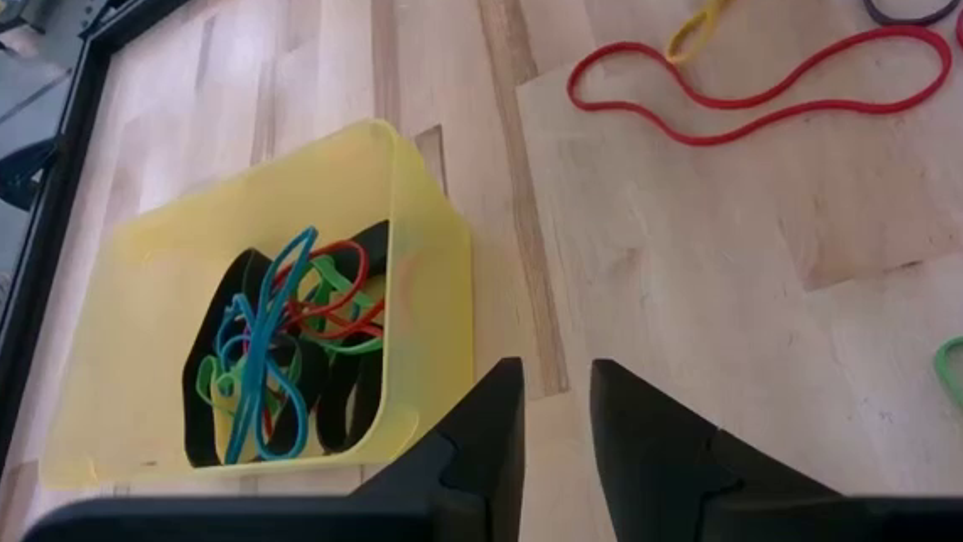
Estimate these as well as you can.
### Are you pointing at the yellow bin at pixel 422,265 closely enough that the miss is under 2.7 cm? Return a boolean.
false

### Tool tip moves 4 cm along its heading. Still short of the yellow bin at pixel 422,265 afterwards? Return a boolean.
true

